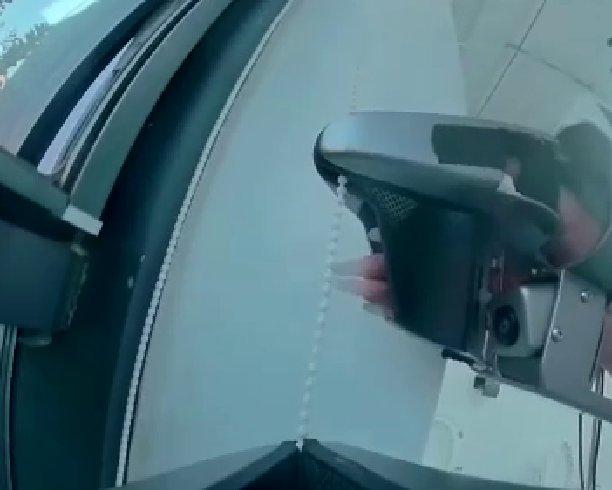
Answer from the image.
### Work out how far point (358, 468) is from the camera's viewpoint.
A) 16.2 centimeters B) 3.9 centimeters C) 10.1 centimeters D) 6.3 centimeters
D) 6.3 centimeters

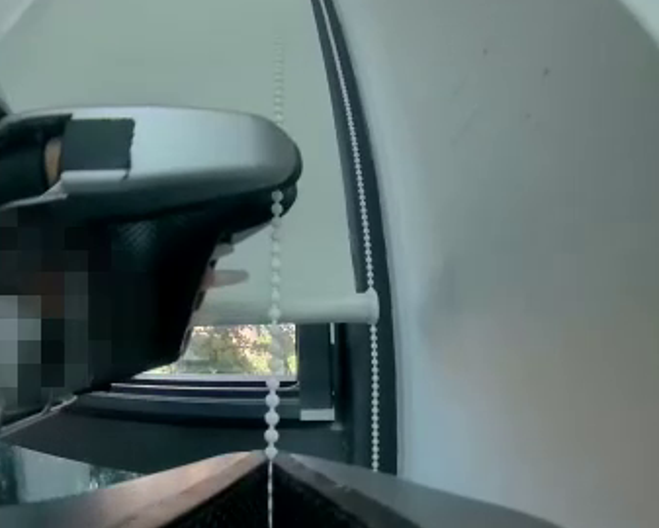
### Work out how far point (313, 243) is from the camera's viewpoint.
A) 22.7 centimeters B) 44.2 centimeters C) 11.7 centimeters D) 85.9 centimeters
A) 22.7 centimeters

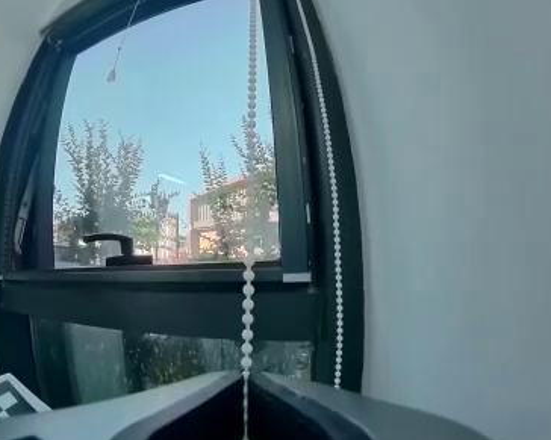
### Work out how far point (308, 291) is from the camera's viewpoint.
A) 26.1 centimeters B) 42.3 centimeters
A) 26.1 centimeters

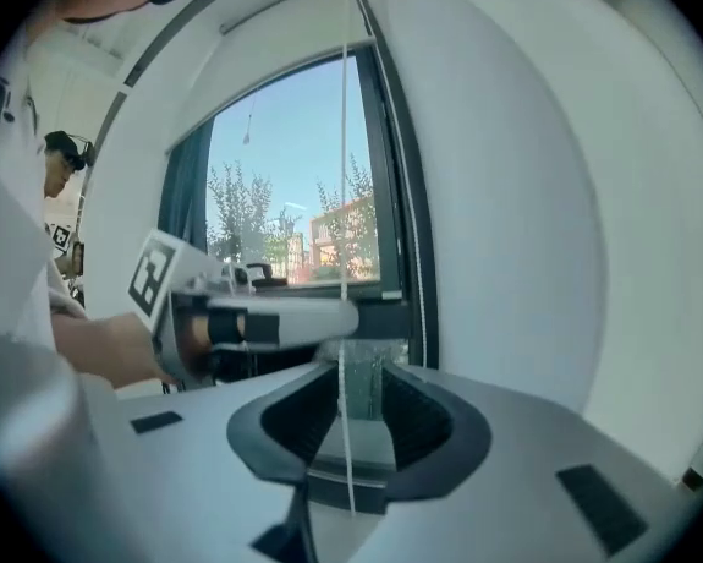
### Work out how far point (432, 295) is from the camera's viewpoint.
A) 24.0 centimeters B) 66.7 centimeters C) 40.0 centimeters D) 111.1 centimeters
A) 24.0 centimeters

